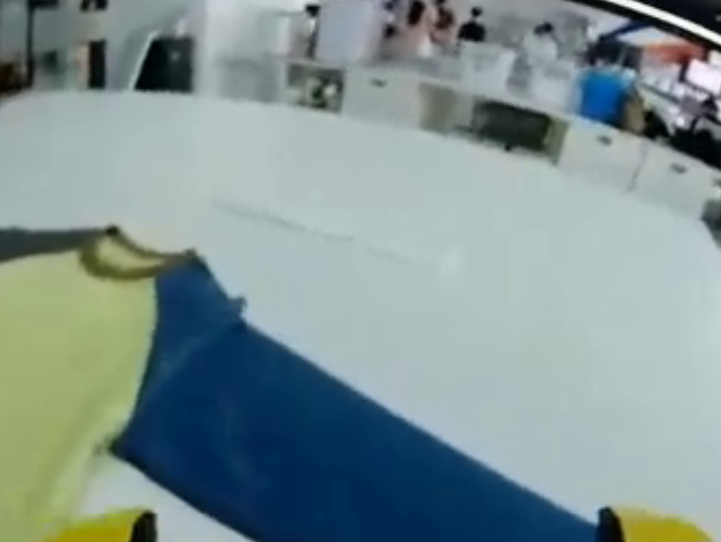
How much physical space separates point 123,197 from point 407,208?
37.4cm

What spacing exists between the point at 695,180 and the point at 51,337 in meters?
2.46

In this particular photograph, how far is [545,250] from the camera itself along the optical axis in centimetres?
54.0

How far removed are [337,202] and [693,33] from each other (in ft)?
27.25

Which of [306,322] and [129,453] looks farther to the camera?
[306,322]

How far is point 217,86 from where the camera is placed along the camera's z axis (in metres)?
2.82

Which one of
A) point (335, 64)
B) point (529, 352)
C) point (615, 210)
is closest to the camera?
point (529, 352)

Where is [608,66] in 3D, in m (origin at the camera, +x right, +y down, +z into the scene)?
(2.938, -2.546, 4.647)

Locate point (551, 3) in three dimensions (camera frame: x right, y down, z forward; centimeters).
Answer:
(317.8, -467.1, 650.8)

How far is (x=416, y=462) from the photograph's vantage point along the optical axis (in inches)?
9.85

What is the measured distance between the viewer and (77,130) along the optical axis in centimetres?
87.7

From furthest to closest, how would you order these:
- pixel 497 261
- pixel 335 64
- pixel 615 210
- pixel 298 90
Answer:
pixel 298 90, pixel 335 64, pixel 615 210, pixel 497 261

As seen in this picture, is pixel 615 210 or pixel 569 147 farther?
pixel 569 147

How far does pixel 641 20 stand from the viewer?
224.03 inches

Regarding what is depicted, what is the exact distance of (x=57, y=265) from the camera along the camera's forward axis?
1.280ft

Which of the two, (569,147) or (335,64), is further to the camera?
(335,64)

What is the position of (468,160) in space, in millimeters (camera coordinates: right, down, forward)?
(203, -212, 849)

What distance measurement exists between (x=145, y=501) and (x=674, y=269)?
67.5 cm

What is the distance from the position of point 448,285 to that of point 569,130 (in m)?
1.96

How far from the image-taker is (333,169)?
0.71m

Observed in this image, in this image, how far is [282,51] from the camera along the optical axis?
2532mm

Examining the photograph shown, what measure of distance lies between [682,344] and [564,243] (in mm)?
218

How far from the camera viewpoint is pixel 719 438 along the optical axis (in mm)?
276
